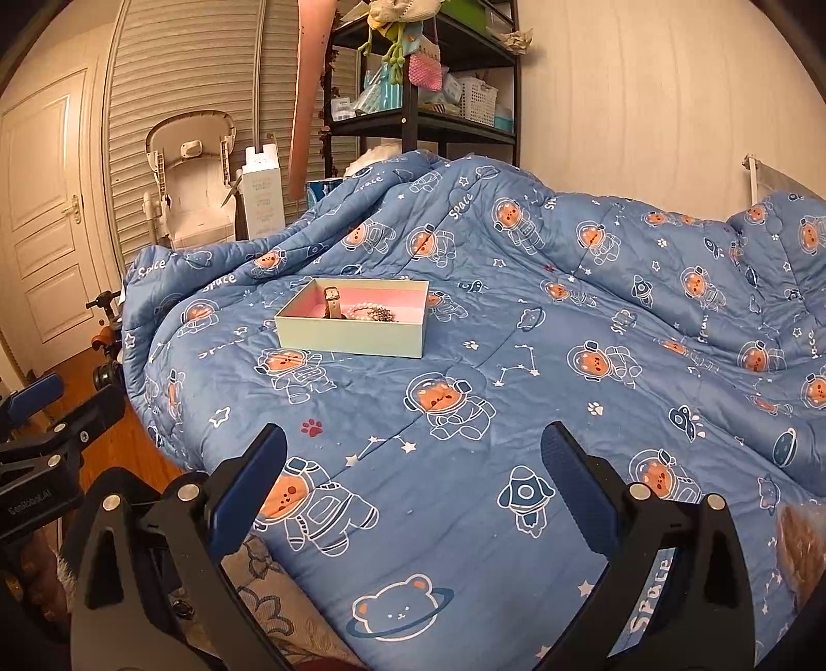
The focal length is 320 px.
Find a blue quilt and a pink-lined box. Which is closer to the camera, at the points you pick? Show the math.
Blue quilt: at (672, 336), depth ≈ 45.3 cm
Pink-lined box: at (302, 327), depth ≈ 39.9 cm
Compare the depths: 39.9 < 45.3
Answer: pink-lined box
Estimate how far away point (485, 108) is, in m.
1.111
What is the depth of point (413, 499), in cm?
22.6
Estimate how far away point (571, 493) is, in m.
0.082
